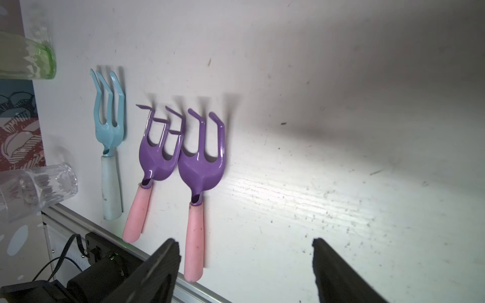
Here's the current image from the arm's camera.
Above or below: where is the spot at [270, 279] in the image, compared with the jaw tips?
below
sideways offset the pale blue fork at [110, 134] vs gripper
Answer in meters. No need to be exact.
left by 0.20 m
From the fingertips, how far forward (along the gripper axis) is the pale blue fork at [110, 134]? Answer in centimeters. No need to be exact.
18 cm
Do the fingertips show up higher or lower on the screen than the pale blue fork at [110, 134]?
lower
